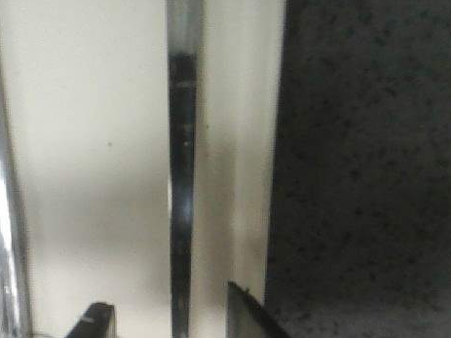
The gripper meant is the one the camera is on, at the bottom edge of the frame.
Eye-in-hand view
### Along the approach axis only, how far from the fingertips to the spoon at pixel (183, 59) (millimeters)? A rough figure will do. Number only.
41

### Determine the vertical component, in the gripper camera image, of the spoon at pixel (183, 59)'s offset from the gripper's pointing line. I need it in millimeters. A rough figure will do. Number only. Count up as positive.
+62

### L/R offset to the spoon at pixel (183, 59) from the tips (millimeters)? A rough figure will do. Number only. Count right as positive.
+2

